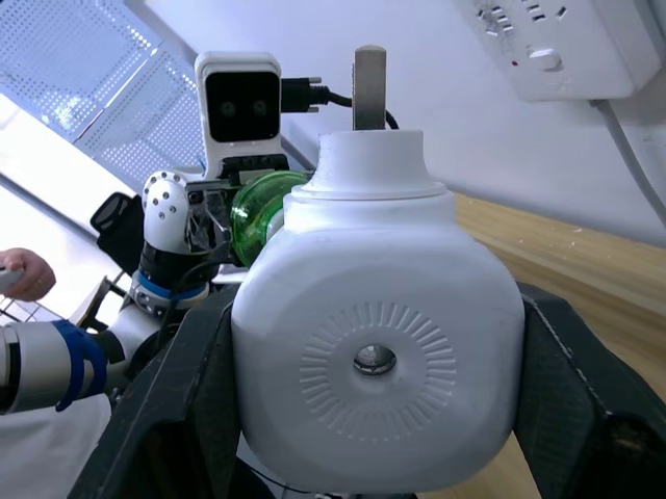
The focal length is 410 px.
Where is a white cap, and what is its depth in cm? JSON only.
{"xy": [368, 163], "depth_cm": 7.9}
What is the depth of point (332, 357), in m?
0.08
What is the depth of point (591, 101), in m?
0.28
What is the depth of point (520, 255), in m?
0.42
